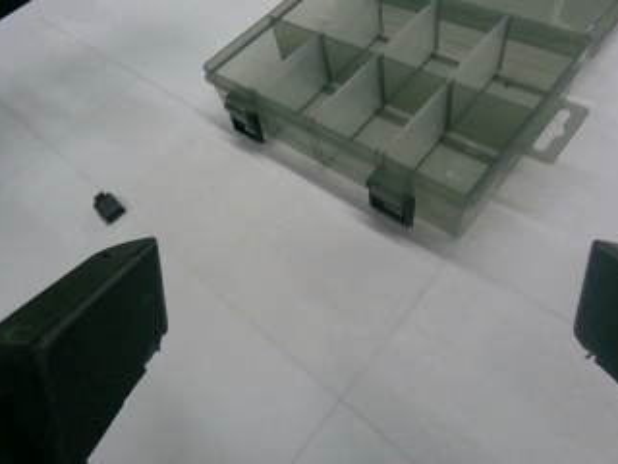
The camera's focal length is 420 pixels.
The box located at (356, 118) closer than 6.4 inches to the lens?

No.

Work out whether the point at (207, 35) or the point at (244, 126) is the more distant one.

The point at (207, 35).

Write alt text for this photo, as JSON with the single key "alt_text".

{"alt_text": "Open translucent compartment case and a small black item on a white surface, seen between two dark gripper fingers"}

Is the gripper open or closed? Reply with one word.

Open

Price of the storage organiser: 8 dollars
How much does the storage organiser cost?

8 dollars

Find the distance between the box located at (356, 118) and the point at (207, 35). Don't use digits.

Eight inches.

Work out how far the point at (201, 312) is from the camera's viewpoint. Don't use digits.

Nine inches.

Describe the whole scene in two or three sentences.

A clear, greyish plastic case with its lid open and several divided compartments sits on a white surface marked with faint lines. A small black object lies by itself to the left of the case. Two dark gripper fingers reach in from the left and right edges of the photo.

